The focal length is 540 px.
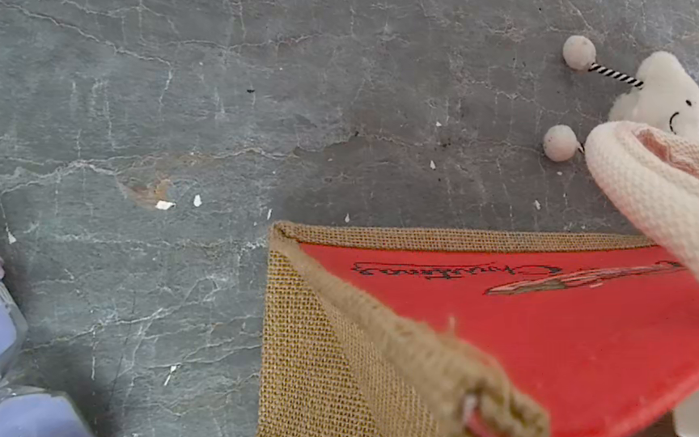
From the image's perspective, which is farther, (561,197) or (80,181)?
(561,197)

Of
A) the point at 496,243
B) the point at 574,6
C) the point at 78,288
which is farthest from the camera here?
the point at 574,6

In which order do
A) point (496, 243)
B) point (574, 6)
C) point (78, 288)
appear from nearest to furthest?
1. point (78, 288)
2. point (496, 243)
3. point (574, 6)

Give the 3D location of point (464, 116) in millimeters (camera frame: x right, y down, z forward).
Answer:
(72, -59, 328)

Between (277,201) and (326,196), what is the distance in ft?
0.080

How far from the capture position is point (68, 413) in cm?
26.8

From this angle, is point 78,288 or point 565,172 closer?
point 78,288

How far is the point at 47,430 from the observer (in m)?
0.261

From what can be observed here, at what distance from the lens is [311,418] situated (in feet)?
0.892

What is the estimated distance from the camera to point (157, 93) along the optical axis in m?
0.311

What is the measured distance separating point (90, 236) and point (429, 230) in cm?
16.1

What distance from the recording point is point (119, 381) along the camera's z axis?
29.4 centimetres

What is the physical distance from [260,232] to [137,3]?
0.408 ft

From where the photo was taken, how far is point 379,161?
12.56 inches

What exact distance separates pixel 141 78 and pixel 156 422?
0.509ft

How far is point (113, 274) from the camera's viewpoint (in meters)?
0.299

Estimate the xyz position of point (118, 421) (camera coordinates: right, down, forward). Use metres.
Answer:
(-0.096, 0.084, 0.292)

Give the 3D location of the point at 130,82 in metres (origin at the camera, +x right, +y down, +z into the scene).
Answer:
(-0.101, -0.064, 0.310)

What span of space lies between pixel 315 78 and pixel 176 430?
0.177m

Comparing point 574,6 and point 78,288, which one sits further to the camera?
point 574,6

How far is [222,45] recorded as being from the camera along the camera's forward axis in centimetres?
31.7

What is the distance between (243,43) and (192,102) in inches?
1.57

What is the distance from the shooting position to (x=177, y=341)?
0.978ft
